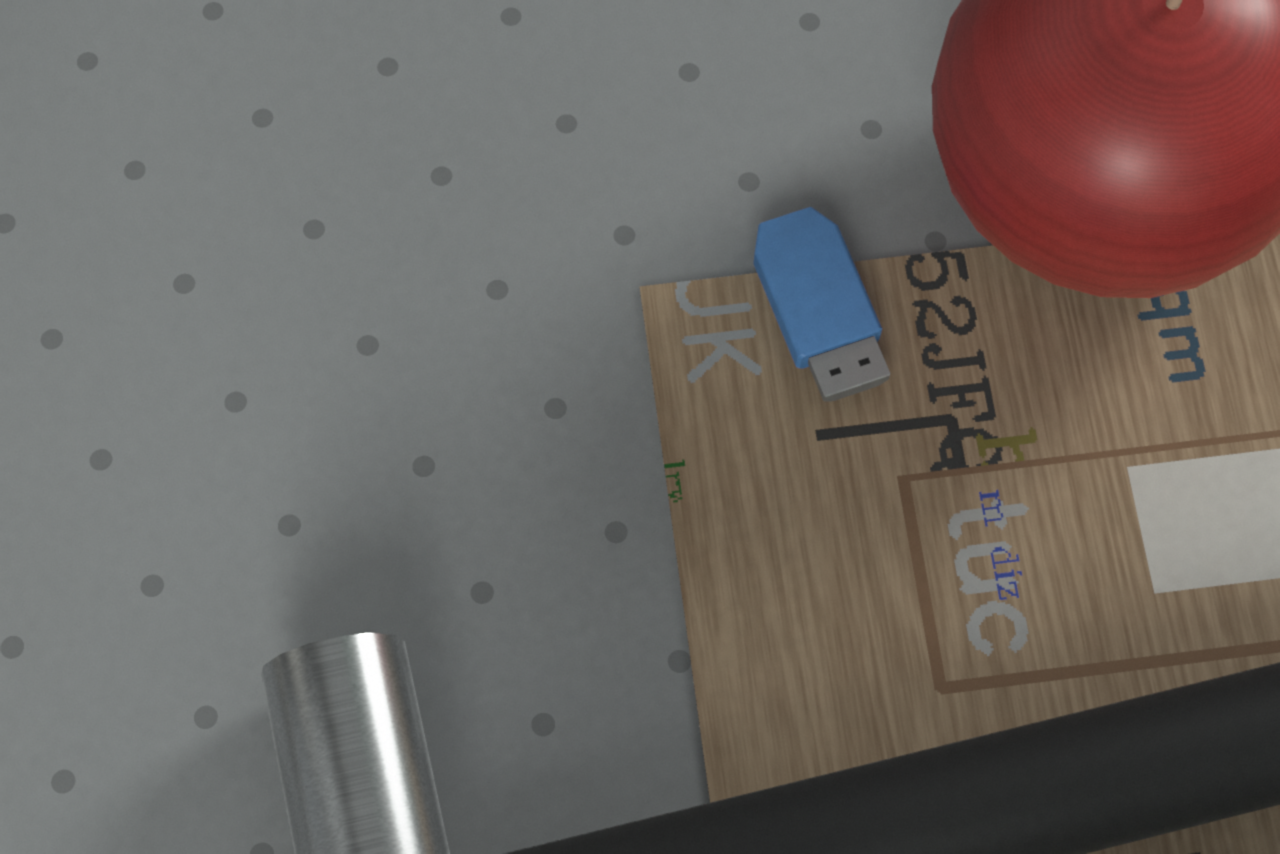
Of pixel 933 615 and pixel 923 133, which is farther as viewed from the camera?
pixel 923 133

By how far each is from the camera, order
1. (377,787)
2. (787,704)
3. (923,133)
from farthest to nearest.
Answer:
1. (923,133)
2. (787,704)
3. (377,787)

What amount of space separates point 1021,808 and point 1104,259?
0.10m

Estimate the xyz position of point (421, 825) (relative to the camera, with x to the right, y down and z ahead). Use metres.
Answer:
(-0.038, 0.070, 0.374)

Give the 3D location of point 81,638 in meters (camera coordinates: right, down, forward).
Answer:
(-0.107, 0.041, 0.408)

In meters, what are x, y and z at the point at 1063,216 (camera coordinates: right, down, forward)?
(0.077, -0.038, 0.385)

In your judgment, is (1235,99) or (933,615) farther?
(933,615)

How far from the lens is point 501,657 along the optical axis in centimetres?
40.7

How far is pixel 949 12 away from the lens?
456mm

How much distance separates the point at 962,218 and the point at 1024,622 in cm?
8.6

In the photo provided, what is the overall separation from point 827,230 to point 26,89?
0.17 metres

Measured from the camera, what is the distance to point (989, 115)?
38.7 cm

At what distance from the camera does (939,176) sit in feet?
1.45

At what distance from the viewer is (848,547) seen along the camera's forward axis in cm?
41.4

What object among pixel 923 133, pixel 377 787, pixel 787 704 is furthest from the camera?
pixel 923 133

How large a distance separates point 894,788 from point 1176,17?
144mm

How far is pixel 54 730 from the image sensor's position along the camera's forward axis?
1.319 feet

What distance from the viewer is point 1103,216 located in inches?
15.04

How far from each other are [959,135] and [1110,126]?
0.03 meters

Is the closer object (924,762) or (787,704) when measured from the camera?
(924,762)

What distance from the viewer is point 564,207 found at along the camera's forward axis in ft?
1.44

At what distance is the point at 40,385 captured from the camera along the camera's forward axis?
1.399 ft

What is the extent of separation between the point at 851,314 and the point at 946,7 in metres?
0.08
